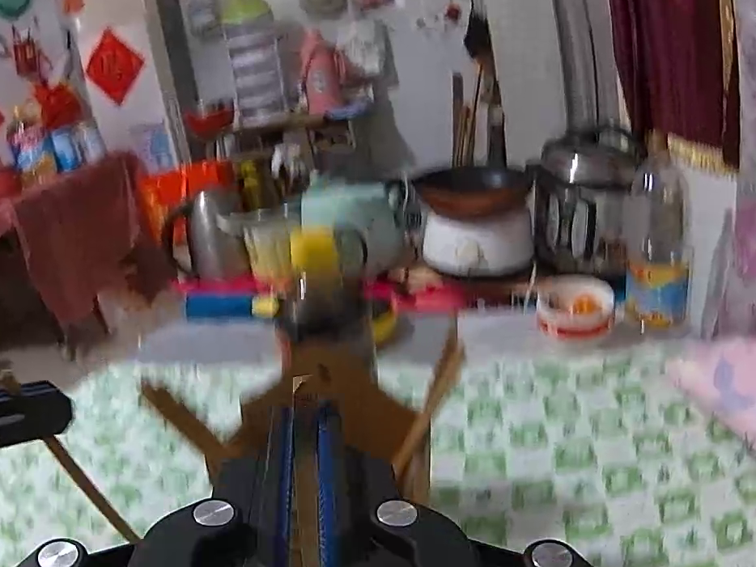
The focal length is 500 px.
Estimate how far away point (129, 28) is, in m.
2.211
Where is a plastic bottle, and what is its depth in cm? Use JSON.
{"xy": [659, 266], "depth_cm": 56.6}
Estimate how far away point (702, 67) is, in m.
0.427
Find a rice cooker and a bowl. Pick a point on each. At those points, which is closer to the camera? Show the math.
Rice cooker: pixel (488, 248), depth ≈ 86.5 cm
Bowl: pixel (573, 306), depth ≈ 66.4 cm
Compare the depths: 66.4 < 86.5
Answer: bowl
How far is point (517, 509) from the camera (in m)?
0.388
